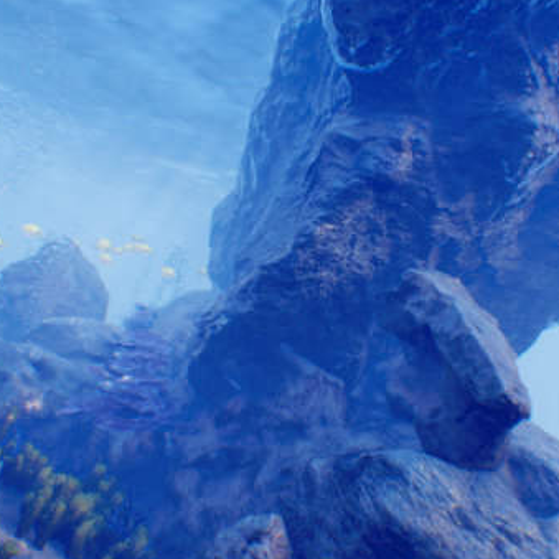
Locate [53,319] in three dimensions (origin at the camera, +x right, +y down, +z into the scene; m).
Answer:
(-4.96, 0.83, 12.47)

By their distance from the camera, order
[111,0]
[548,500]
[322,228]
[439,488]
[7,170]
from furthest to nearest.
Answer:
[7,170] > [111,0] > [322,228] > [548,500] > [439,488]

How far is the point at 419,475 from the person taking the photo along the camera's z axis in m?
5.58

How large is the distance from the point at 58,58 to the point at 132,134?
26.5 ft

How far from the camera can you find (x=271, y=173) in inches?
495

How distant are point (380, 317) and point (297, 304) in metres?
1.28

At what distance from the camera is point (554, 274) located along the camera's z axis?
945 cm

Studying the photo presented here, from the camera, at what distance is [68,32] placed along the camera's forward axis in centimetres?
1970

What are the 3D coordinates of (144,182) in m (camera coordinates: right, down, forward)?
(-10.41, -7.80, 42.42)

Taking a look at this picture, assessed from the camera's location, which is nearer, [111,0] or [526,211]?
[526,211]

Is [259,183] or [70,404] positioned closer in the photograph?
[70,404]

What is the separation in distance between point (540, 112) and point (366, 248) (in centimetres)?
319

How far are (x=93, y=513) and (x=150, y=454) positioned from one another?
2.09 meters

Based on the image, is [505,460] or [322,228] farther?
[322,228]

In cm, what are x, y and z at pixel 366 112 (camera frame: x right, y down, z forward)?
(142, -268, 818)

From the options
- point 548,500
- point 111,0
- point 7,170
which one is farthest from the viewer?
point 7,170

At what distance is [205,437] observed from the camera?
8.34 metres

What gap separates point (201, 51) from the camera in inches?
722

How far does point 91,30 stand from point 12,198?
207 ft

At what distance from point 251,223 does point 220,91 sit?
1018 centimetres

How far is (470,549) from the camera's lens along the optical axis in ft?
16.8

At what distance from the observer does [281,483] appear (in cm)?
677

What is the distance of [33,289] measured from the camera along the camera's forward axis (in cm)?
1393
